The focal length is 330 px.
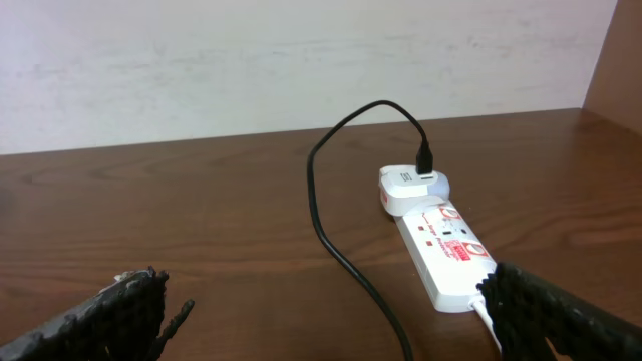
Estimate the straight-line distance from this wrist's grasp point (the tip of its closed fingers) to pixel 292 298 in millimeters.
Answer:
217

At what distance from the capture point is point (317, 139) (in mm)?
586

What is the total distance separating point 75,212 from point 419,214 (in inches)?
17.54

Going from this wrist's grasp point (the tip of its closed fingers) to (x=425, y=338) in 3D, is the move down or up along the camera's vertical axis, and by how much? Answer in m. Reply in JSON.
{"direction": "down", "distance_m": 0.092}

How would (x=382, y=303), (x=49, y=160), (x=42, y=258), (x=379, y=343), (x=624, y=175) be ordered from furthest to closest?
(x=49, y=160) → (x=624, y=175) → (x=42, y=258) → (x=382, y=303) → (x=379, y=343)

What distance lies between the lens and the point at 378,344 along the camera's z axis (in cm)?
25.5

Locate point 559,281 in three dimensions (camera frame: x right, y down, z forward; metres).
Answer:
(0.222, 0.094, 0.296)

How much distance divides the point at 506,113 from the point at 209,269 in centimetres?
61.6

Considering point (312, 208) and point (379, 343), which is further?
point (312, 208)

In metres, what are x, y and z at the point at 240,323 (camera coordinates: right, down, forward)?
(-0.067, 0.124, 0.278)

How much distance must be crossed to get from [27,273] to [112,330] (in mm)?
383

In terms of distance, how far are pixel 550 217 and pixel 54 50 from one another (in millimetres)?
750

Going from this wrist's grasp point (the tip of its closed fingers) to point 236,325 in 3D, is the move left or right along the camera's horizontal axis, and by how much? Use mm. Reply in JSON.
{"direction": "left", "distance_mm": 69}

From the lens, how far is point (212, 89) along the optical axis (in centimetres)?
57.4

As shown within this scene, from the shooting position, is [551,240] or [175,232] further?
[175,232]

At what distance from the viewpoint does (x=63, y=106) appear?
566mm

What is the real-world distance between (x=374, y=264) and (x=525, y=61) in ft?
1.684

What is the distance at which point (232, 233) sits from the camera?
380 mm

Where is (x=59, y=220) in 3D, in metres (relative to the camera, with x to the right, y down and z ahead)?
(-0.339, 0.054, 0.423)

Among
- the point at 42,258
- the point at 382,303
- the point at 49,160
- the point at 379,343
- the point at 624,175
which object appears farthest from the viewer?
the point at 49,160

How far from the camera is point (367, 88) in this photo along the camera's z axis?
1.953ft

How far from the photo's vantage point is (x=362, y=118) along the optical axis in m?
0.626

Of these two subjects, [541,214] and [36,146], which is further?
[36,146]

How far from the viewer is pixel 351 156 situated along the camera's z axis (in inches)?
20.51

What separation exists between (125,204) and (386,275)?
36.1 centimetres

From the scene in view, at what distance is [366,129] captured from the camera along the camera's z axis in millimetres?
611

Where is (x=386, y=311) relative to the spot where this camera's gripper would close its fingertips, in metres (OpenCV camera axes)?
(0.059, 0.079, 0.183)
